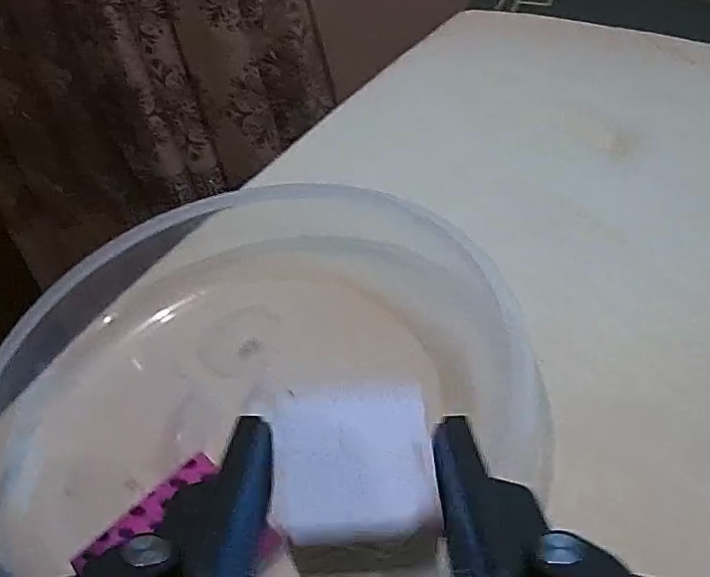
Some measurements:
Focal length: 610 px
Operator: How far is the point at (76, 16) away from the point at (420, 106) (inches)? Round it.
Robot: Around 20 in
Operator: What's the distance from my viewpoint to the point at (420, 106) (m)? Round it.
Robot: Around 0.37 m
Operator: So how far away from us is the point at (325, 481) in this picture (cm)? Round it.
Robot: Around 10 cm
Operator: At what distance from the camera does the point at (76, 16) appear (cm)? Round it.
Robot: Around 63 cm
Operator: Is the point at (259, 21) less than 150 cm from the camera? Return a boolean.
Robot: True
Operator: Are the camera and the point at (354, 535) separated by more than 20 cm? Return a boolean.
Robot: False
